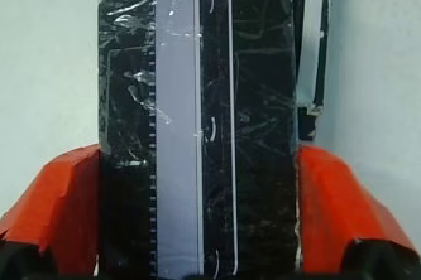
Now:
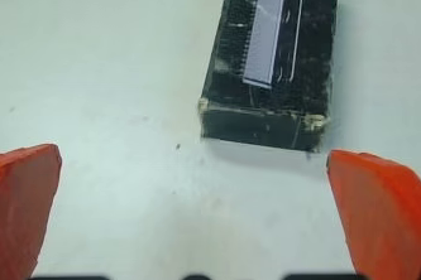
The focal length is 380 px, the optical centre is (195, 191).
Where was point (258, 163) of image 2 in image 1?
hidden
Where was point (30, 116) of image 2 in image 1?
out of view
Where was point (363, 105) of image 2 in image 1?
[386, 75]
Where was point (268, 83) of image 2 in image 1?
moved
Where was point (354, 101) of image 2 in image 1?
[375, 71]
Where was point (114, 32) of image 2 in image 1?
[84, 17]
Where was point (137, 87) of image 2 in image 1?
hidden
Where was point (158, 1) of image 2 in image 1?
out of view
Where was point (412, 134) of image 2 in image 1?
out of view
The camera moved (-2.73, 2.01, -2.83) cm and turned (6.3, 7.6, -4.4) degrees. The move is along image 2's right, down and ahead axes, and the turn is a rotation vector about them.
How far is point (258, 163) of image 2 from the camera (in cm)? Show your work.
Same point in image 1: hidden, so can't triangulate
Depth ≈ 17.9 cm
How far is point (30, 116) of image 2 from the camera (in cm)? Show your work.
Same point in image 1: out of view, so can't triangulate
Depth ≈ 18.8 cm
